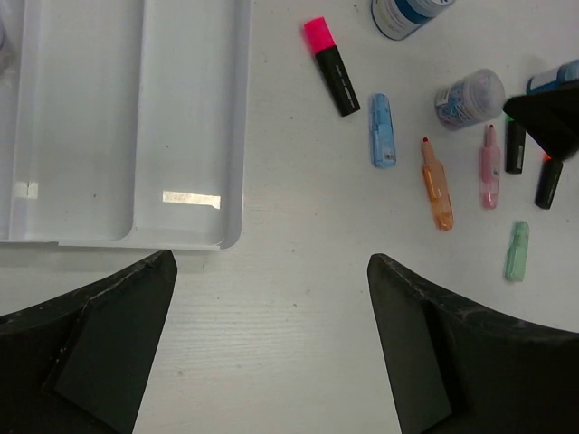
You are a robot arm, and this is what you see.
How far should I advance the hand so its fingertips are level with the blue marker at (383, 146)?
About 23.6 cm, forward only.
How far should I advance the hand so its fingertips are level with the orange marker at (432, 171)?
About 23.8 cm, forward only.
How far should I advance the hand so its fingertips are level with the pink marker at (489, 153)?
About 28.8 cm, forward only.
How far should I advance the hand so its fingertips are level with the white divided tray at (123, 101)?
About 19.0 cm, forward only.
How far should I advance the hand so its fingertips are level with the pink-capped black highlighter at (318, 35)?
About 30.4 cm, forward only.
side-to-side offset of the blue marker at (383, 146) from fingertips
It's 11.7 cm right.
